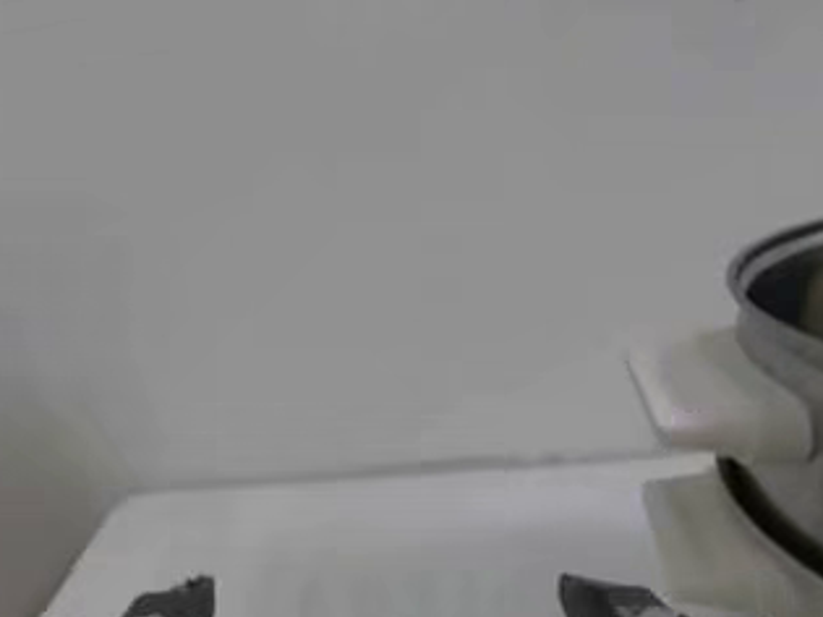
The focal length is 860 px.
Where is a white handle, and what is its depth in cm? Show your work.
Location: (717, 403)
Opposite edges: (641, 396), (795, 396)
Apparent size = 795 - 641 = 154 px
True size ≈ 4.8 cm
Depth = focal length × true size / apparent size = 860 × 4.8 / 154 = 26.8 cm
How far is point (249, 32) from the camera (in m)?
0.59
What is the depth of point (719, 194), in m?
0.60
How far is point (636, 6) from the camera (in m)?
0.56
